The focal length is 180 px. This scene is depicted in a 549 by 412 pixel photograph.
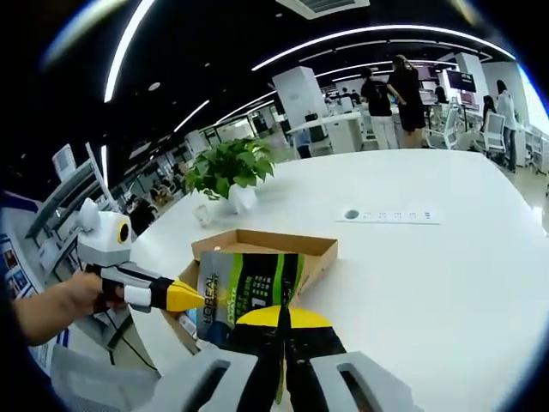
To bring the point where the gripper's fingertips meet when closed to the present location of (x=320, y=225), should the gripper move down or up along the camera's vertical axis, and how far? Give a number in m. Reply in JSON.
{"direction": "up", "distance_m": 0.045}

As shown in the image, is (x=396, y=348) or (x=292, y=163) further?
(x=292, y=163)

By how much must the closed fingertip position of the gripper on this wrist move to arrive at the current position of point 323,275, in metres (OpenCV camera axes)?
(0.073, 0.054, 0.218)

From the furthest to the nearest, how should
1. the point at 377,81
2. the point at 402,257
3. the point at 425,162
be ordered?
the point at 377,81, the point at 425,162, the point at 402,257

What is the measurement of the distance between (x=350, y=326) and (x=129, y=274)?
328mm

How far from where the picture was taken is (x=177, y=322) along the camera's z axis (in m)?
0.320

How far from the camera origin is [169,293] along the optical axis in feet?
0.525

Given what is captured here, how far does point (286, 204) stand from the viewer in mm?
660

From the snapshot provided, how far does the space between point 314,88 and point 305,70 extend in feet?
2.149

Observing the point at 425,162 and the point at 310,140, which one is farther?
the point at 310,140

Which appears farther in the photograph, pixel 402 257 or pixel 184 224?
pixel 184 224

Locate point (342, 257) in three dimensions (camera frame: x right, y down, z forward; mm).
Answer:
(129, 77, 365)

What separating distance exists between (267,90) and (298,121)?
1.613 meters

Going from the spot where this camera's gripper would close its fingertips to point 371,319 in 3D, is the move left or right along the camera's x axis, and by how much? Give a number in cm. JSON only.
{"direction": "right", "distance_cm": 13.0}

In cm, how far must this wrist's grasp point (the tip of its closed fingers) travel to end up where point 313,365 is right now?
7.9

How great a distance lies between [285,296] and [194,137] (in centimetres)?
661.4

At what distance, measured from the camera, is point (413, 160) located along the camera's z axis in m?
0.592

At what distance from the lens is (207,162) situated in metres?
0.557

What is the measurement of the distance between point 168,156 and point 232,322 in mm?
6714

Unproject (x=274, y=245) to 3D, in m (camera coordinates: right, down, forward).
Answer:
(-0.019, 0.057, 0.437)

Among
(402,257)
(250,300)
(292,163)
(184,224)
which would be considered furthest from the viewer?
(292,163)

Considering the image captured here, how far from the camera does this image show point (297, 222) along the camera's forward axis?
0.539 meters

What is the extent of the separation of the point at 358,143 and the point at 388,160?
247.9 centimetres

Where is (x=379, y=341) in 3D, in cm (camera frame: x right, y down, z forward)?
(14.5, 17.8, 19.7)

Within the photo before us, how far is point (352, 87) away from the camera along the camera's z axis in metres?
4.484

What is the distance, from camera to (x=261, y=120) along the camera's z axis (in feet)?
16.989

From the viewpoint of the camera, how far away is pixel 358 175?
656 millimetres
